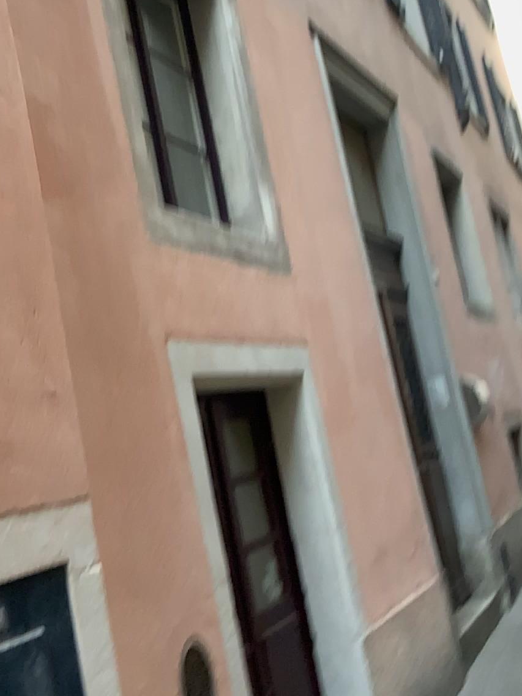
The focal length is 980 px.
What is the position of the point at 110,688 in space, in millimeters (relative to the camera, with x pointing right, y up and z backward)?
(-312, -705, -2074)

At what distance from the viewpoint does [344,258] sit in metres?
4.89

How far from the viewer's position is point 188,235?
338cm

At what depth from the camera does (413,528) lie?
4.97 m

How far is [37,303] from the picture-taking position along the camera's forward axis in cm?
213

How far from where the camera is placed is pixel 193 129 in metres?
4.02

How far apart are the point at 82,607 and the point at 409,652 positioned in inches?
105

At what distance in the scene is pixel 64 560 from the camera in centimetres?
204

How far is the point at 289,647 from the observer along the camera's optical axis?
388cm

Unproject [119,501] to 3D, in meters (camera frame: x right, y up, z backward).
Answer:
(-0.36, -0.39, -2.53)

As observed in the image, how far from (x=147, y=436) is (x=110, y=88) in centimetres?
109

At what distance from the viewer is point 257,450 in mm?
4166

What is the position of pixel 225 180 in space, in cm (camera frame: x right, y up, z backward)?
(-15, 70, -408)

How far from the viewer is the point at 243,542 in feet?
12.6
